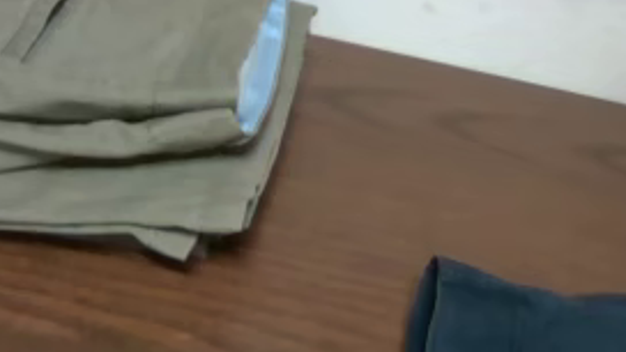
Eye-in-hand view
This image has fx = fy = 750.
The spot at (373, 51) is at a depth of 0.602m.
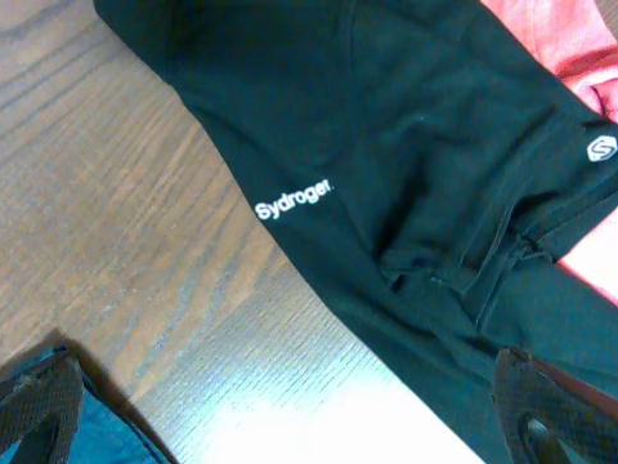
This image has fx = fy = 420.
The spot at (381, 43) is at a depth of 0.296m.
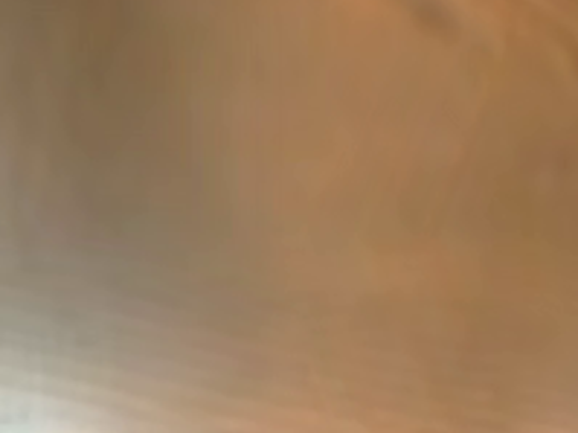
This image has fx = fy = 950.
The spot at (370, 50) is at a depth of 0.370m.
